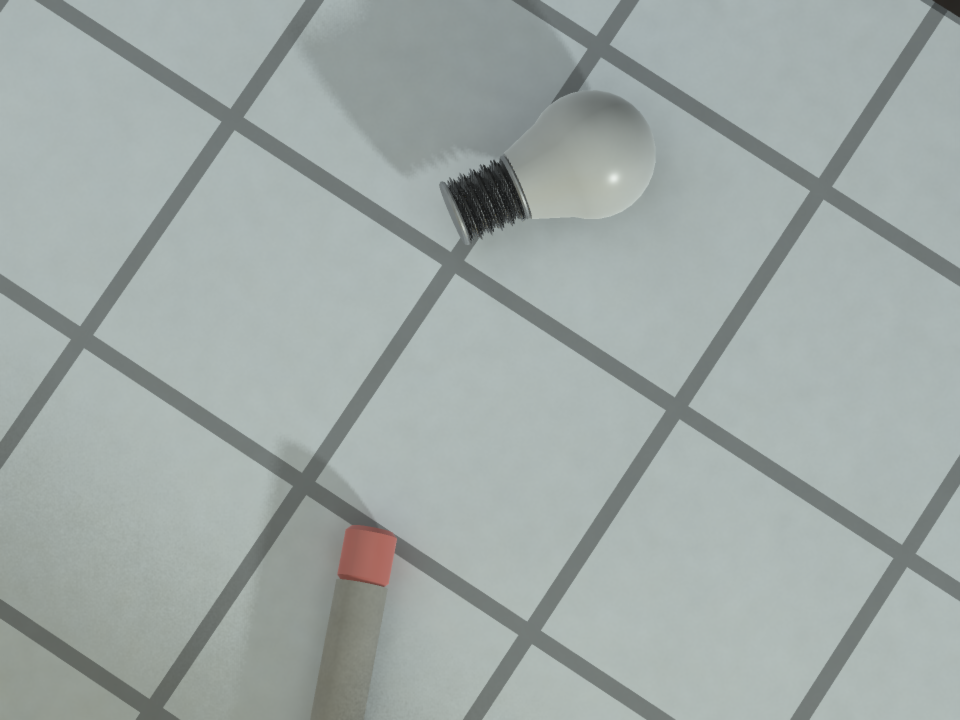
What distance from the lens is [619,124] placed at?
1.928ft

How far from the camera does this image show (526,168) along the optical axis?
59.0 cm

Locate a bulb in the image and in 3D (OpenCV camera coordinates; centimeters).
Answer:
(560, 167), at (1.6, -3.7, 58.7)

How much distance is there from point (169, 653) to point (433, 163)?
11.0cm

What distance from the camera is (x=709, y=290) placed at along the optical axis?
606mm

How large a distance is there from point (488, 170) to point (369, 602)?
0.286 ft

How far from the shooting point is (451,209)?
593 mm

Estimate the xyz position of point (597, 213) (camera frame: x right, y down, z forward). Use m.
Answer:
(0.023, -0.029, 0.593)

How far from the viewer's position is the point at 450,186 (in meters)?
0.595

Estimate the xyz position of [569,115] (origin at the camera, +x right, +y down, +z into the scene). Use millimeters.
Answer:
(17, -47, 588)

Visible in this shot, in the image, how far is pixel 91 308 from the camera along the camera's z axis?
1.988ft

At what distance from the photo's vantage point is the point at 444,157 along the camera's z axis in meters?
0.611

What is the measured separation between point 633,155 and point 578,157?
0.011 meters

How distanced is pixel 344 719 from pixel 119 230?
108 millimetres

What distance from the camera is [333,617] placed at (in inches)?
23.15
